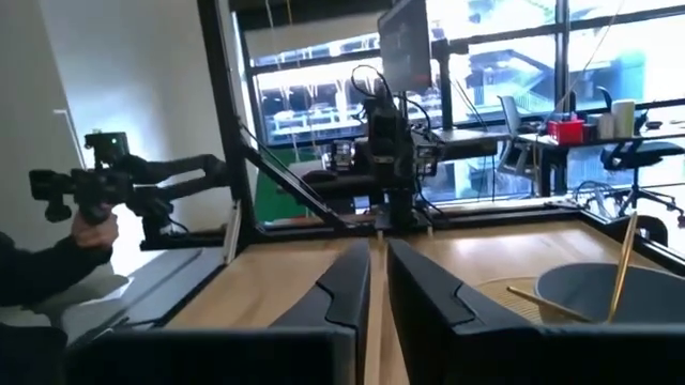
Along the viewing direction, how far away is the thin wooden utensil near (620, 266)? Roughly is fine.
About 0.37 m.

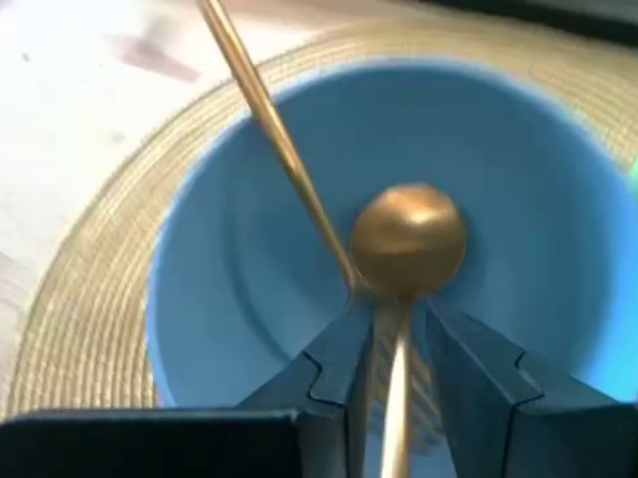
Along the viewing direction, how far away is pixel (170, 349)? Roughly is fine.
About 0.14 m.

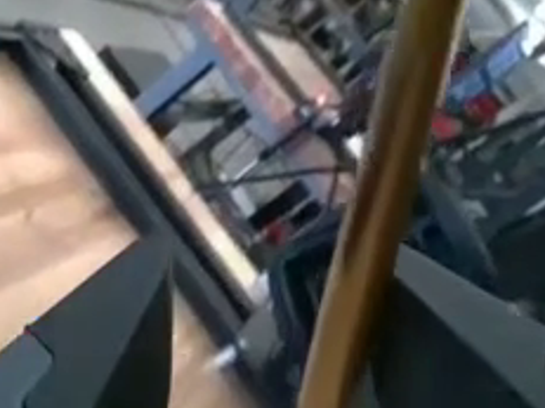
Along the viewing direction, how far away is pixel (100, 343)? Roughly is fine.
About 0.07 m.

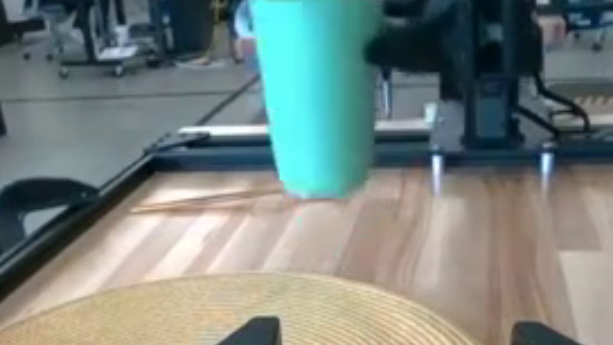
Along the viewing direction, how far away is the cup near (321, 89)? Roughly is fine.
About 0.45 m.

